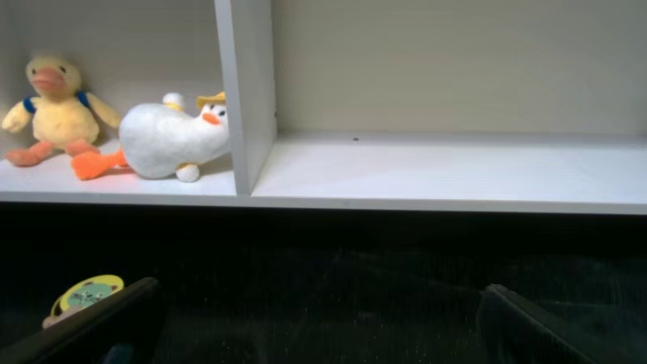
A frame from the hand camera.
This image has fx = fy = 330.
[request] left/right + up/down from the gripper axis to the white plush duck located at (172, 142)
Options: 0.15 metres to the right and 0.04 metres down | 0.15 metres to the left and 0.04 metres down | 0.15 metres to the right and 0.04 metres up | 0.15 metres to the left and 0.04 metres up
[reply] 0.15 metres to the left and 0.04 metres down
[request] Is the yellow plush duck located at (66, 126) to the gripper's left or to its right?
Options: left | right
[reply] left
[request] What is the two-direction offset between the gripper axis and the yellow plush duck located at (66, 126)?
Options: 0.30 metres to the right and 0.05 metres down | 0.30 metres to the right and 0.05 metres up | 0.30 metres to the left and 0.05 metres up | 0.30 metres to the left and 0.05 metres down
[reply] 0.30 metres to the left and 0.05 metres down
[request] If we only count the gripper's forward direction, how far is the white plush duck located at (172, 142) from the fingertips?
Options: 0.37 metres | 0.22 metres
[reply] 0.22 metres
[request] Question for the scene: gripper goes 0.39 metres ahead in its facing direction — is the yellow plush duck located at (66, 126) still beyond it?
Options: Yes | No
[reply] No
